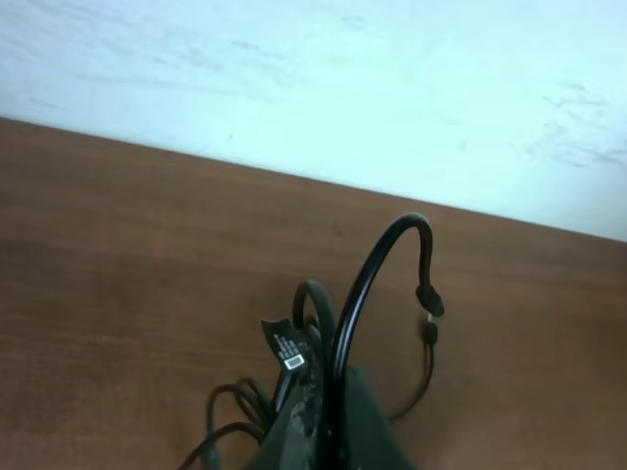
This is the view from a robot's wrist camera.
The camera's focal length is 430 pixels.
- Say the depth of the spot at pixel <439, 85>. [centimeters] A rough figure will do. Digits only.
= 44
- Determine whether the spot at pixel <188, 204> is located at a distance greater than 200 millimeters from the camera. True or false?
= true
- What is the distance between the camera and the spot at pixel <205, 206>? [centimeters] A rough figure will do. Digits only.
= 46
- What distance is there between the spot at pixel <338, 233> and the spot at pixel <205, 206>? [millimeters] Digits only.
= 150
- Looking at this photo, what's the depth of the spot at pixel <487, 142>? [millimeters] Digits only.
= 498
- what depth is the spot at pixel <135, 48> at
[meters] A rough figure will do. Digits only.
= 0.41
